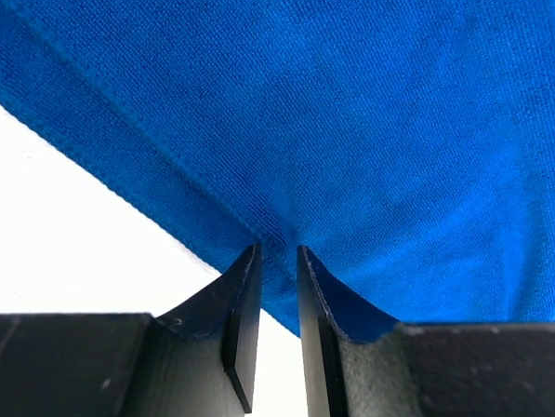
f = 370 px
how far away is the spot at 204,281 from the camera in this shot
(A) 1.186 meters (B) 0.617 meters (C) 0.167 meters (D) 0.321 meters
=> (C)
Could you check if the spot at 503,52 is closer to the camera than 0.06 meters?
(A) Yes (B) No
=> (B)
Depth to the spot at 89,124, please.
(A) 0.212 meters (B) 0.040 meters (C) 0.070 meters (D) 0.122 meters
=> (D)
